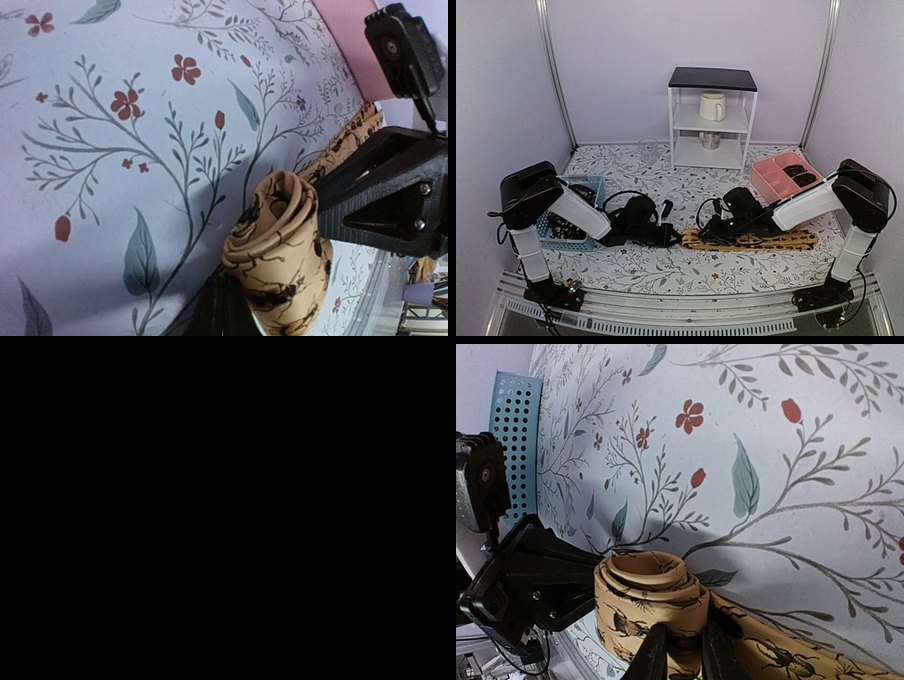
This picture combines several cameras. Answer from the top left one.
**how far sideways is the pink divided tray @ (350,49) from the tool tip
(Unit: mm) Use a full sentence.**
The lateral shift required before the jaws line up with the pink divided tray @ (350,49) is 187 mm to the right.

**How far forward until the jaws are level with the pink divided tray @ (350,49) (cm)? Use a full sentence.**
The approach-axis offset between the TCP and the pink divided tray @ (350,49) is 27.1 cm.

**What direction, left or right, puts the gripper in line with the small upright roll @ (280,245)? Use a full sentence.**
Relative to my fingers, the small upright roll @ (280,245) is on my right.

